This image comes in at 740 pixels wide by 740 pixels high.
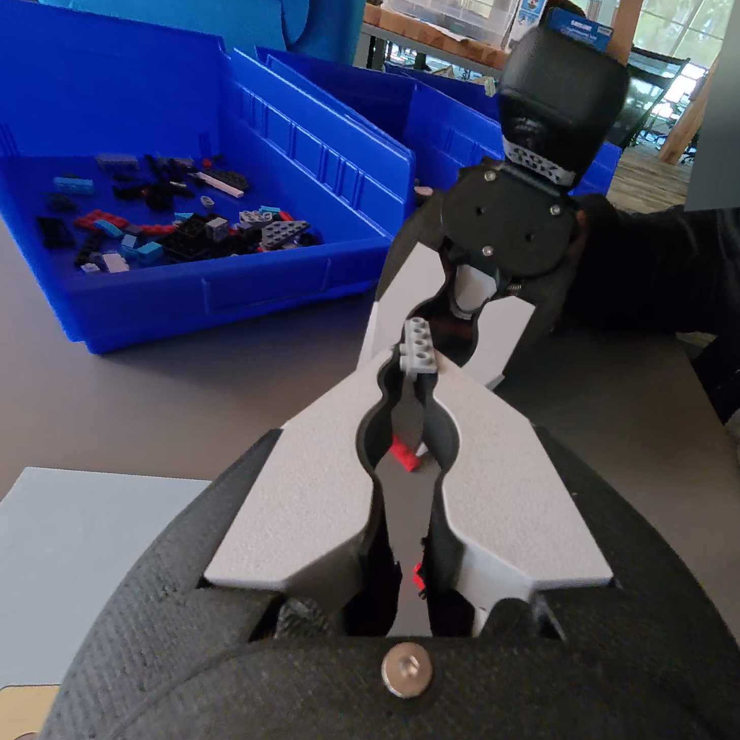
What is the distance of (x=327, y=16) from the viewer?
46.4cm

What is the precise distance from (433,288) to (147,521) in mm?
173

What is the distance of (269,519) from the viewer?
0.074 m

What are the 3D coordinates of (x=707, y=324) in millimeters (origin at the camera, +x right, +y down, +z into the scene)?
(310, -40, 351)

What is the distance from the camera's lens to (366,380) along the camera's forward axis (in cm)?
11.3

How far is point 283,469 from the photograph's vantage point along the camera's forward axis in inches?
3.36

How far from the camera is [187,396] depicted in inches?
8.94

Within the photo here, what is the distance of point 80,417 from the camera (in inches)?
8.09

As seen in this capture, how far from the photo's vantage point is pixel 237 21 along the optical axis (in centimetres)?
46.1

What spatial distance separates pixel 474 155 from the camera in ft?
1.592

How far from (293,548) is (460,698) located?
34 mm

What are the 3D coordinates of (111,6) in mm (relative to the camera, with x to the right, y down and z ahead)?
(-258, -364, 464)

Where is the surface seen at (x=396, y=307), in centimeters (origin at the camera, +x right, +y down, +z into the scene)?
(1.6, -3.3, 22.6)

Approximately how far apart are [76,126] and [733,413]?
1.957ft

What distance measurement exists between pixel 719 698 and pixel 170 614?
74 mm

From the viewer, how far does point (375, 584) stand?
0.168m
